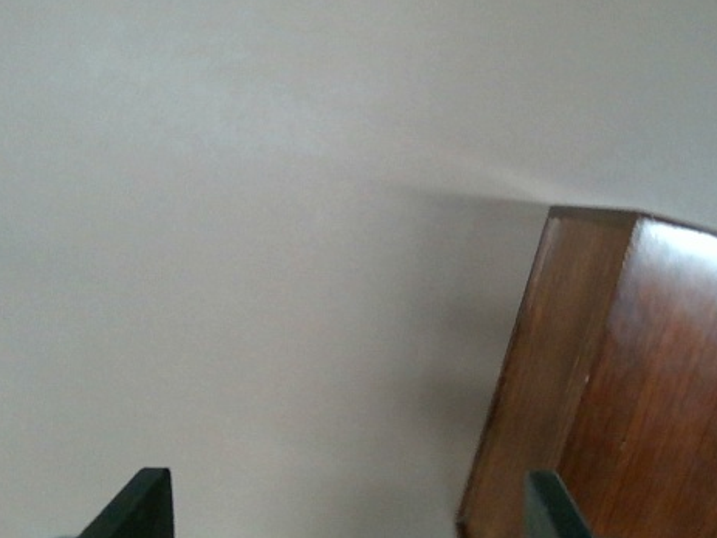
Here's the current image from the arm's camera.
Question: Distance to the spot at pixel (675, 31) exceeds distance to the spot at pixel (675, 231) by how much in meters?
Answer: 0.183

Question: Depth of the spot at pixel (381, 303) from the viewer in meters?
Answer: 0.602

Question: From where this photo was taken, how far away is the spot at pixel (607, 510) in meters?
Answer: 0.395

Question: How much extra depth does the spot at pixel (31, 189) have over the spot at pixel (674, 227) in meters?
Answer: 0.232

